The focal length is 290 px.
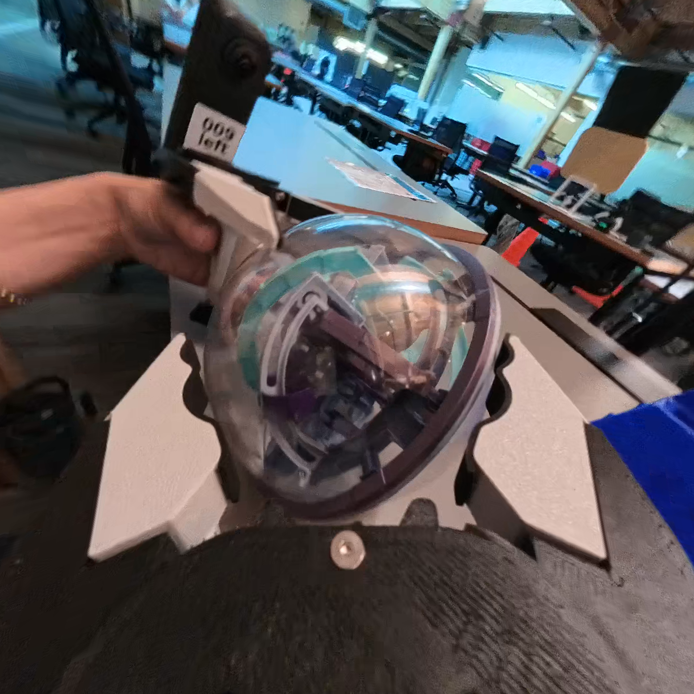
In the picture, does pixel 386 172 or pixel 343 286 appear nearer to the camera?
pixel 343 286

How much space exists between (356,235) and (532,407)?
0.309 ft

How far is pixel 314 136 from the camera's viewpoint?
1.03 meters

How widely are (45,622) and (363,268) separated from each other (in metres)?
0.12

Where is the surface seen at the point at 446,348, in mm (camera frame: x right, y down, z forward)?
(37, 1, 109)

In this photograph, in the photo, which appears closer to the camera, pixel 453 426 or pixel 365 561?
pixel 365 561

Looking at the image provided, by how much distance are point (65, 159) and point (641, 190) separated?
13.015ft

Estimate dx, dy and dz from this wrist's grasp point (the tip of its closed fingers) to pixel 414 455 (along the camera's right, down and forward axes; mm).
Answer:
(22, 49, -58)

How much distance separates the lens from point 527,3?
4.81 m

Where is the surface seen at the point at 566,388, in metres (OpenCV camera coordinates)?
(0.294, 0.056, 0.390)

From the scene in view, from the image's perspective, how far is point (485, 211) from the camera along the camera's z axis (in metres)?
4.42

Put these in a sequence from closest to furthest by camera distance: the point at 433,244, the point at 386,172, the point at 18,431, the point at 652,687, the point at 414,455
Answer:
the point at 652,687 → the point at 414,455 → the point at 433,244 → the point at 18,431 → the point at 386,172

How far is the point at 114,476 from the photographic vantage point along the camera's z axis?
0.212 feet

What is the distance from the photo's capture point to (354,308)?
4.33 inches

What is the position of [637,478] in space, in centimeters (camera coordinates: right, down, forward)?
(22.6, 10.2, 22.6)

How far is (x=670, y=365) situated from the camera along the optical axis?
2687mm

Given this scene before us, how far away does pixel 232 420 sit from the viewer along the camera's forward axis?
120 millimetres

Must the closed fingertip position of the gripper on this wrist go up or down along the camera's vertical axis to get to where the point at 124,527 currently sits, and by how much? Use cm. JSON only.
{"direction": "down", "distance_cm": 4.9}

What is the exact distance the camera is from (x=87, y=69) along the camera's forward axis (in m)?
2.20

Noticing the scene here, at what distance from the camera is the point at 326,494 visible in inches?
3.96

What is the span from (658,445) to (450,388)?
0.736ft

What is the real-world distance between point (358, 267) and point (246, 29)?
0.18m

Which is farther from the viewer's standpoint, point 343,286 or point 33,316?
point 33,316

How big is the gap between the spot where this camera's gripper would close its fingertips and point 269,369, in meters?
0.06

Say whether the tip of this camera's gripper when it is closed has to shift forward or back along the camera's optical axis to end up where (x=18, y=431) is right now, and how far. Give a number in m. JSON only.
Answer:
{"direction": "forward", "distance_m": 0.404}

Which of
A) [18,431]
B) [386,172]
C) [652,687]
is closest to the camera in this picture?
[652,687]

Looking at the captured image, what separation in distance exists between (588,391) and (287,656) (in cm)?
49.8
